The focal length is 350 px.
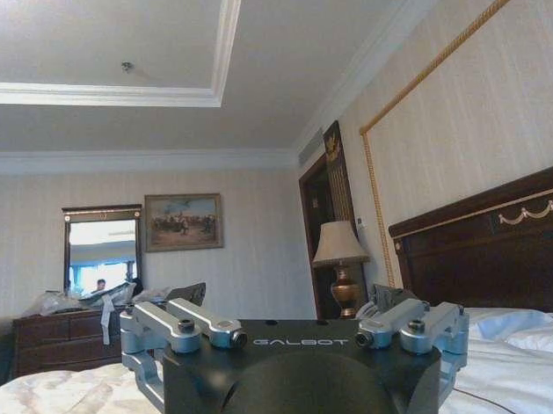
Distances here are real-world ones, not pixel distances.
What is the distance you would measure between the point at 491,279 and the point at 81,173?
366.2cm

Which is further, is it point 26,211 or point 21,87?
point 26,211

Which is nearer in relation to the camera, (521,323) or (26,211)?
(521,323)

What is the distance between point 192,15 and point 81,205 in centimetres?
227.9

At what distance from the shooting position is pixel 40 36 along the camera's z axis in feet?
7.185

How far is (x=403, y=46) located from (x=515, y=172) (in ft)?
3.721

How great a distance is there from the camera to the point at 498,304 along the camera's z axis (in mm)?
1533

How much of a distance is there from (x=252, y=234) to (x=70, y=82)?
2.211 metres

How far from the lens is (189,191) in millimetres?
3796

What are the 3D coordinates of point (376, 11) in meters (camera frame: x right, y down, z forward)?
(0.643, -1.254, 2.215)

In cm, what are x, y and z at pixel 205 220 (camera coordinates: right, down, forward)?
(-78.0, 14.5, 375.9)

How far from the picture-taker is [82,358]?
2740mm

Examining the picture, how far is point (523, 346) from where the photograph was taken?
92.3 centimetres

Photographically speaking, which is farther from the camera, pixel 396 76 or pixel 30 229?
pixel 30 229

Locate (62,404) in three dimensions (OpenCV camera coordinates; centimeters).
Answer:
(-63.6, 58.9, 99.9)

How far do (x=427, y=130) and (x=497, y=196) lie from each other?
2.055 feet

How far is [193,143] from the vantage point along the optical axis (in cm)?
372.0

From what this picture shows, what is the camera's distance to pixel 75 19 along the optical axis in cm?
210.1

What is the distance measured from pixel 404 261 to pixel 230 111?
2006 millimetres

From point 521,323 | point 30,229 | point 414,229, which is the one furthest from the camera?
point 30,229

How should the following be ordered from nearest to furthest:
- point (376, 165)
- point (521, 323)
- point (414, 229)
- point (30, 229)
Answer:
1. point (521, 323)
2. point (414, 229)
3. point (376, 165)
4. point (30, 229)

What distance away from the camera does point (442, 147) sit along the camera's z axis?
1885mm

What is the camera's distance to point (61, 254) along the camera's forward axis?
10.838ft
